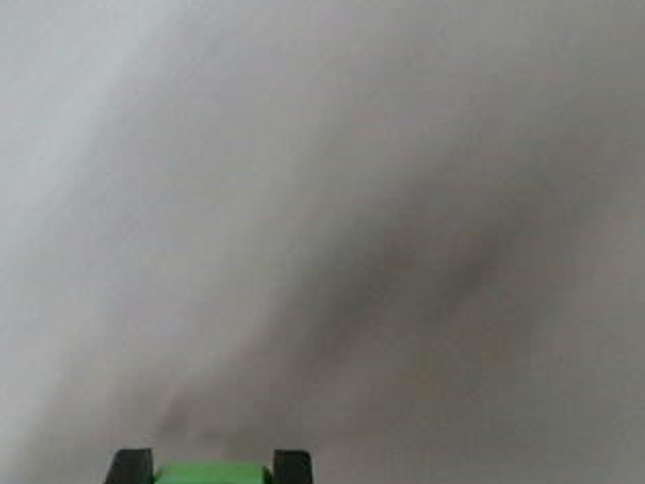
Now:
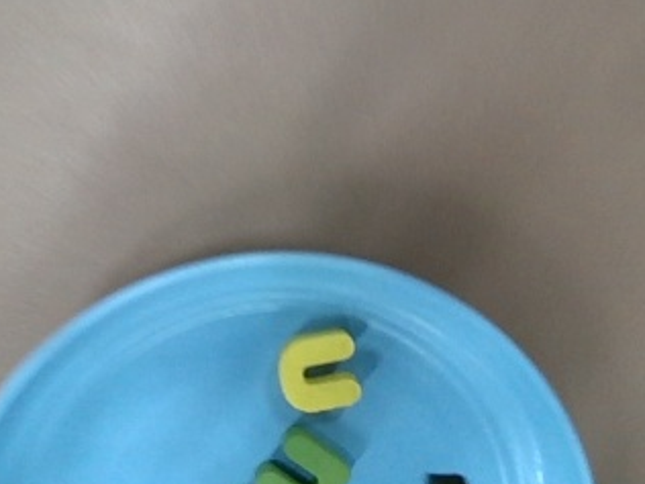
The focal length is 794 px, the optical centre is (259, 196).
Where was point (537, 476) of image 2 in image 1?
out of view
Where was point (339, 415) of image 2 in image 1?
out of view
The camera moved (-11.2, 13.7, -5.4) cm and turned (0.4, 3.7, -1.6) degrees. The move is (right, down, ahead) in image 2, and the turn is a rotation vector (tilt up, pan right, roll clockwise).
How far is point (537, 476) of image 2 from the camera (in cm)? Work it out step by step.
Match in image 1: out of view, so can't triangulate
Depth ≈ 24.4 cm
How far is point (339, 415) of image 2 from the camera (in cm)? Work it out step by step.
Match in image 1: out of view, so can't triangulate
Depth ≈ 24.8 cm
